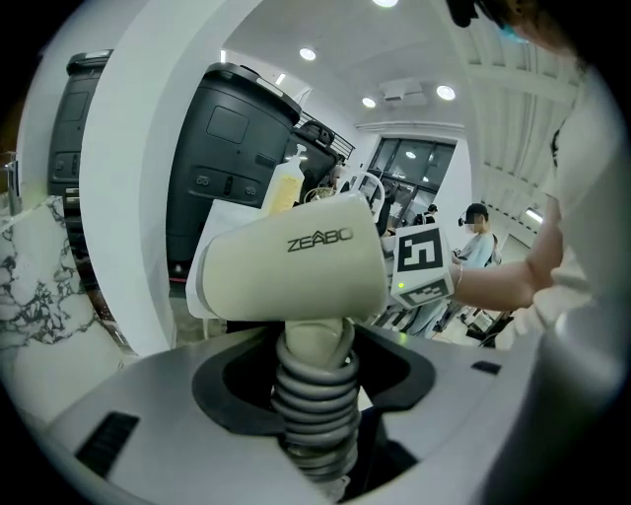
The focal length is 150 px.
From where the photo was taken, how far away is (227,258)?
93mm

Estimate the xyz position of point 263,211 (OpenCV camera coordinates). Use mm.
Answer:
(-189, -151, 522)

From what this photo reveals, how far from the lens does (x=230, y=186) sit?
60.2cm

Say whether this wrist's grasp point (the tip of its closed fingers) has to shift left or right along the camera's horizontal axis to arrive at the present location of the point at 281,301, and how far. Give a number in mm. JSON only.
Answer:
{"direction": "left", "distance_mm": 27}

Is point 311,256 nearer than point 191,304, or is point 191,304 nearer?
point 311,256

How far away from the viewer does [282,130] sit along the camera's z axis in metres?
0.624

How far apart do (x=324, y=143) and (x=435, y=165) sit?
204.26 inches

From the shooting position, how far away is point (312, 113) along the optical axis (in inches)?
175.02

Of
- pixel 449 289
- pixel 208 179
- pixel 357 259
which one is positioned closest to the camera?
pixel 357 259

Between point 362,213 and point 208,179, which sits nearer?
point 362,213

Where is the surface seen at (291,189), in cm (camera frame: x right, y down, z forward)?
(-8.4, -22.2, 50.0)

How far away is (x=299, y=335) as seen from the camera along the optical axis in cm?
8.3

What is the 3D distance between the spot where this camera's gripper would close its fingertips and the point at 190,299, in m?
0.186

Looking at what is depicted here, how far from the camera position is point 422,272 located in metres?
0.136

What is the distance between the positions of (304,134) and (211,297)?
126.6 centimetres

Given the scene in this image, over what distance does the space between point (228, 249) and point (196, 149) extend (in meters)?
0.668

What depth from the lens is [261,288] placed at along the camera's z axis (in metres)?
0.084

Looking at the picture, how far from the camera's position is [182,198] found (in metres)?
0.483

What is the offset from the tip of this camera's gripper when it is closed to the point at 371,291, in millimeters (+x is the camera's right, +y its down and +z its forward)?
(21, -33, -37)

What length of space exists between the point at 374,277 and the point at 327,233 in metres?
0.033

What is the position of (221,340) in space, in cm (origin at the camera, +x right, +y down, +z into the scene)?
(-5.4, 5.1, 7.0)

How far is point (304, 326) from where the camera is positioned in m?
0.084

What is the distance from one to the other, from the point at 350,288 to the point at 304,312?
0.030m

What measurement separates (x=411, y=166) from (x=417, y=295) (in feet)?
20.955

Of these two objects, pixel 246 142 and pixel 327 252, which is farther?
pixel 246 142

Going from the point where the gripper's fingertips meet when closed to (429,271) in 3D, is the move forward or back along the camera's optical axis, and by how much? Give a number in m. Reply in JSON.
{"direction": "forward", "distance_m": 0.021}

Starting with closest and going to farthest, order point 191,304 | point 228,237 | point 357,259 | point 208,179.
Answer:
point 357,259 → point 228,237 → point 191,304 → point 208,179
